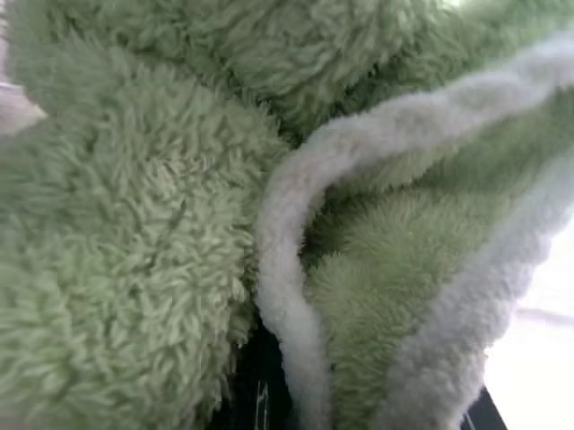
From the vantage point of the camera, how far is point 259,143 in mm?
66

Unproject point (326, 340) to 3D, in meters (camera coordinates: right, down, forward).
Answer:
(0.007, 0.022, 0.061)

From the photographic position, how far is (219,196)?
2.42 inches

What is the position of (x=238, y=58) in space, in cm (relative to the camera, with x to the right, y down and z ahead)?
(-0.8, -2.9, 6.4)

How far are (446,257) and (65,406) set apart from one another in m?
0.066

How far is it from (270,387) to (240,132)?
0.046 metres

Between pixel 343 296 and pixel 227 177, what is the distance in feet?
0.098

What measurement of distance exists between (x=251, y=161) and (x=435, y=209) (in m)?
0.036

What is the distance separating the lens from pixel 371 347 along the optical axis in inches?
2.28

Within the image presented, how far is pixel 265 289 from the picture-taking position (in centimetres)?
6.1

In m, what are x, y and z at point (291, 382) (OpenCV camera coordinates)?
(0.001, 0.029, 0.061)

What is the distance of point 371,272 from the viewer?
0.065 metres

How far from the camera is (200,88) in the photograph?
6.3 cm

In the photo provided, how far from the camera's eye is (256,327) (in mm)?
66

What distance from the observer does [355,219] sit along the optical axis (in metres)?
0.071

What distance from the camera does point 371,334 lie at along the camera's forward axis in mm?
58
